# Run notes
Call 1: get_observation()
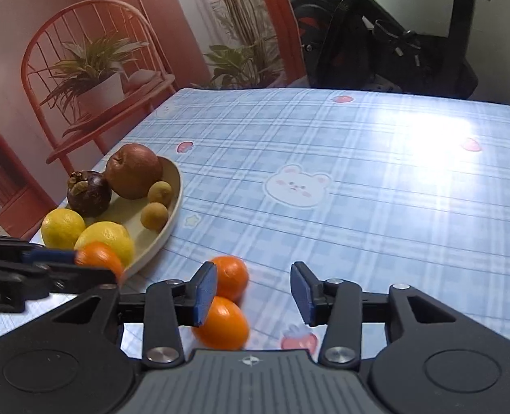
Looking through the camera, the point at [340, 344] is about 2.5 in away.
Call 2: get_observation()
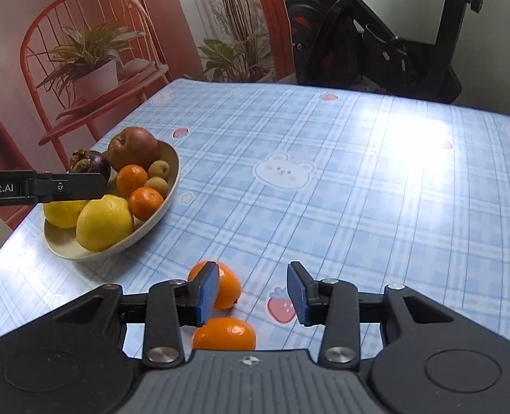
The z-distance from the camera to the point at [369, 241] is 9.4 in.
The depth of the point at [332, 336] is 2.6 in.
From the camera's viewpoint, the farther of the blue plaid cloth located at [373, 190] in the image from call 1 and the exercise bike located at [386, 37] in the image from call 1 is the exercise bike.
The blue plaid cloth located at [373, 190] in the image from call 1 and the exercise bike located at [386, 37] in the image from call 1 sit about 23.4 in from each other.
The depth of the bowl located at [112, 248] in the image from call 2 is 10.3 in.
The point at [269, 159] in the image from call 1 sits 12.8 in from the camera.
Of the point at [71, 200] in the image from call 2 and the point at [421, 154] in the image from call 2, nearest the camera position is the point at [71, 200] in the image from call 2.
